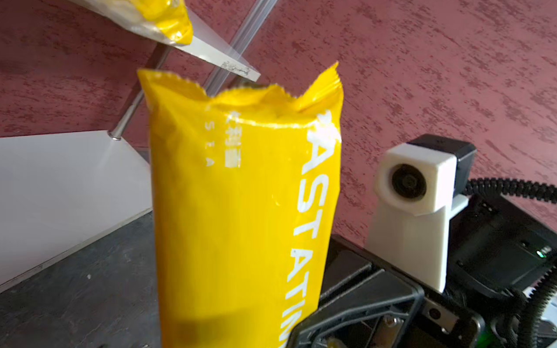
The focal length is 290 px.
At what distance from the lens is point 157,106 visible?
8.3 cm

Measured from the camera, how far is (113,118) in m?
0.647

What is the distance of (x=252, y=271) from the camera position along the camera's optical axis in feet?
0.364

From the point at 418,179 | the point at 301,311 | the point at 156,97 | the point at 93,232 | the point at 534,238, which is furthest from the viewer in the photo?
the point at 93,232

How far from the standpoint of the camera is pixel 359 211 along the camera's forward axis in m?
0.778

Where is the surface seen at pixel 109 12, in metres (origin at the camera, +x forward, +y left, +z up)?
(0.101, 0.062, 0.056)

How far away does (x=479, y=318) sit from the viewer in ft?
0.614

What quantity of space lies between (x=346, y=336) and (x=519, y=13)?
0.748 m

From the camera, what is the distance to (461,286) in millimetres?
247

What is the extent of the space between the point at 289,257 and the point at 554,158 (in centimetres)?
75.3

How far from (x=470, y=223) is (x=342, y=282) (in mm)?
125

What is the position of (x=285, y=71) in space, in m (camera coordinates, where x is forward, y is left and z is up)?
(0.819, -0.011, 0.253)

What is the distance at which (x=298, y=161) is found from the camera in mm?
110

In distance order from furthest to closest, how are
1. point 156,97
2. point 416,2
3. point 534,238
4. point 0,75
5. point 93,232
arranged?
1. point 416,2
2. point 0,75
3. point 93,232
4. point 534,238
5. point 156,97

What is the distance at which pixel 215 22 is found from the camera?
72.1cm

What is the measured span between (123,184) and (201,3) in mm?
411

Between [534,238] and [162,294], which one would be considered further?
[534,238]

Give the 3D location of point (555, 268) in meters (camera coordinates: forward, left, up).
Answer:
(0.234, -0.179, -0.060)

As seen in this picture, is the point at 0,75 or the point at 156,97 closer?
the point at 156,97

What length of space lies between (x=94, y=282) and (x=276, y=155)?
1.385 feet

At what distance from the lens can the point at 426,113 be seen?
733 millimetres

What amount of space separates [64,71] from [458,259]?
0.611 metres

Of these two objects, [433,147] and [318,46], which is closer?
[433,147]
